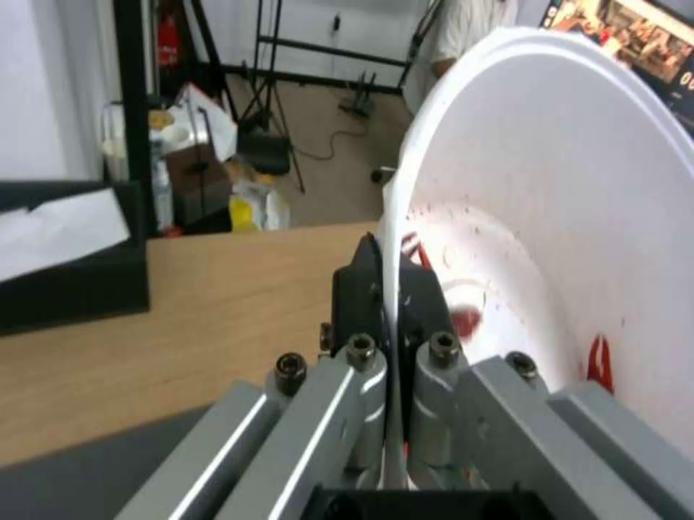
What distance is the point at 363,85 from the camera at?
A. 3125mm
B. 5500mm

A. 3125mm

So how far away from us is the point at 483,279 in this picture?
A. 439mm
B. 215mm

B. 215mm

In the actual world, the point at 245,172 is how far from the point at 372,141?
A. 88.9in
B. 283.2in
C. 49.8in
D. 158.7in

C. 49.8in

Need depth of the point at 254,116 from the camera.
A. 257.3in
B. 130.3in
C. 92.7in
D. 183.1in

C. 92.7in

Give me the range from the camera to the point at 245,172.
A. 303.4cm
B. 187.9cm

B. 187.9cm

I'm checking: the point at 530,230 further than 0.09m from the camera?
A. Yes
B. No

A. Yes

